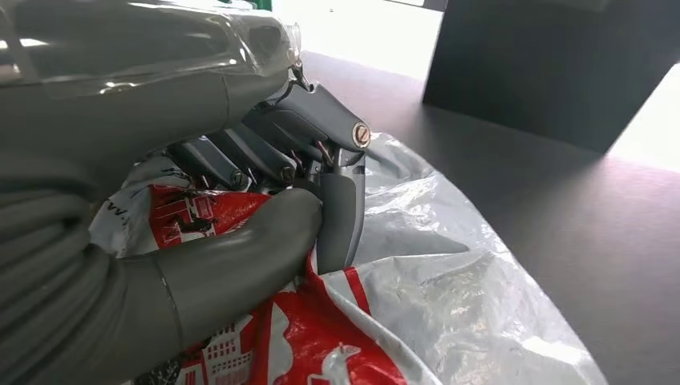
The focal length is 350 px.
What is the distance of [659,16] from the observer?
20.4 cm

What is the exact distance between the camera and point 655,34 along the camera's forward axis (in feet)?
0.69

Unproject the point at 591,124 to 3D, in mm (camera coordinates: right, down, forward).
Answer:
(185, -53, 254)

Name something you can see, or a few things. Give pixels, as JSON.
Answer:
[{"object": "crumpled bag", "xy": [417, 297]}]

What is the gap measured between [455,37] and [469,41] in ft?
0.03

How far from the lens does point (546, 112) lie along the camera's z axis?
0.26 metres

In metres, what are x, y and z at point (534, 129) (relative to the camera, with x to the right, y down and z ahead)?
(0.153, -0.053, 0.272)

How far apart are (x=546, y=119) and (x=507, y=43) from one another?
0.07 meters

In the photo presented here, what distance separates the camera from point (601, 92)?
0.24 meters

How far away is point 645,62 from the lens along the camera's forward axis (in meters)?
0.22

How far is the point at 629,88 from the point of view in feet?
0.76

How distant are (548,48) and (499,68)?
1.27 inches

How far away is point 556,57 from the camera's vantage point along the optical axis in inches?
9.30

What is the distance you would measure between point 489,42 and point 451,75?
3.6 centimetres

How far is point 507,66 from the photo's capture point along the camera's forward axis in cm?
25.3
